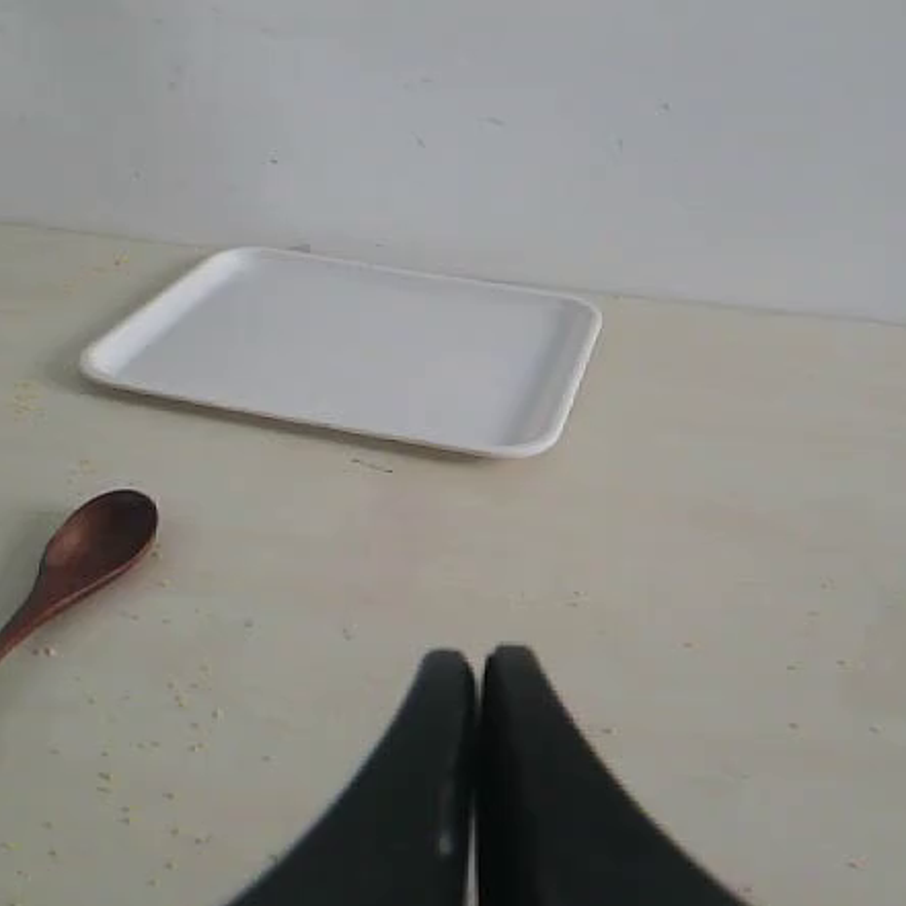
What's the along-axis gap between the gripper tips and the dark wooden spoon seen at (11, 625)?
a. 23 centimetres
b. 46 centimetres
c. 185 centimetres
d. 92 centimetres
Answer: a
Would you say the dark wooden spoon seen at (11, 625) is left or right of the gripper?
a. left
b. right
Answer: a
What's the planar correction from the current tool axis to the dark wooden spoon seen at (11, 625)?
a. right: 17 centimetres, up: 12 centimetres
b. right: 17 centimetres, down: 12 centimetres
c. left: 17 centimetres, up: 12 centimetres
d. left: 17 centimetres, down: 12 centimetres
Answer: d
